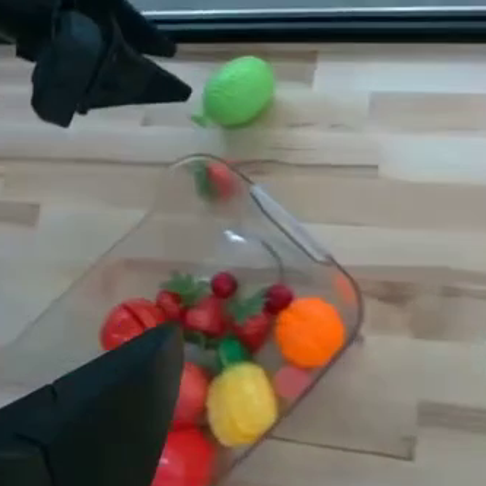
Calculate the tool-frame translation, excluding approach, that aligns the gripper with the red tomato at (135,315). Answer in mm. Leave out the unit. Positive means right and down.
[-139, 107]
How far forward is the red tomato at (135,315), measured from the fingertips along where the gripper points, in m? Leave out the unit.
0.221
